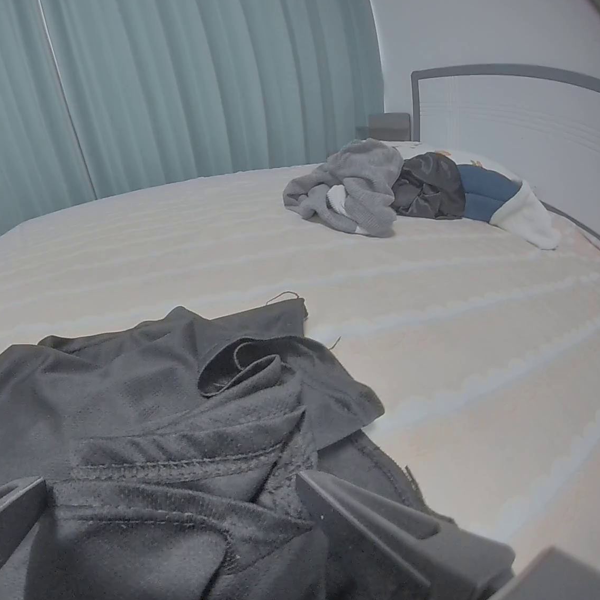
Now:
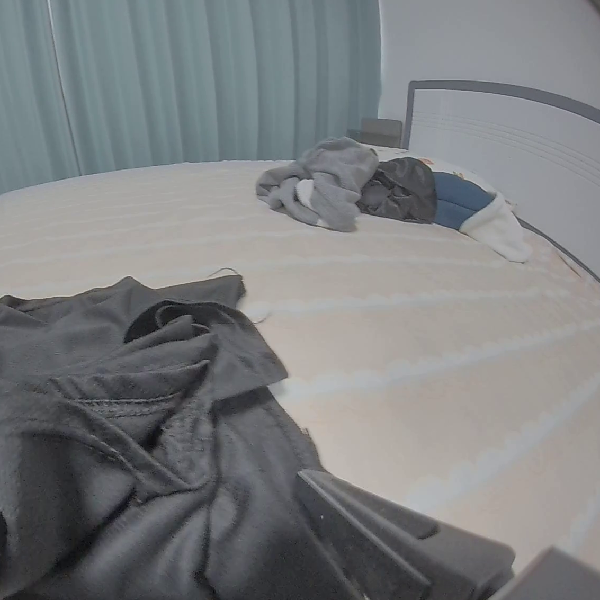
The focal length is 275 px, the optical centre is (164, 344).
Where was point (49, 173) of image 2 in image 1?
[65, 196]
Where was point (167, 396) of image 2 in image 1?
[267, 449]
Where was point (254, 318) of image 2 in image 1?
[328, 346]
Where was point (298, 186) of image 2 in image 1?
[330, 193]
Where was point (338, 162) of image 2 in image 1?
[368, 165]
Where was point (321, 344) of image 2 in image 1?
[396, 368]
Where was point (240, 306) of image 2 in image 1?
[309, 334]
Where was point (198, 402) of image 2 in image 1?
[301, 453]
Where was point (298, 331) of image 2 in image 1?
[371, 355]
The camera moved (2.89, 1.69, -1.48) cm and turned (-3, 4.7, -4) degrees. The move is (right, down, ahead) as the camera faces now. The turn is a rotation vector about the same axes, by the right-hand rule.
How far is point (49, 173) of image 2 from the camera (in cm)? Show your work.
Match in image 1: (65, 196)
Lens distortion: too large to triangulate
Depth by eye ≈ 138.3 cm
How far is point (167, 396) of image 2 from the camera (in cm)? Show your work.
Match in image 1: (267, 449)
Lens distortion: too large to triangulate
Depth by eye ≈ 11.9 cm
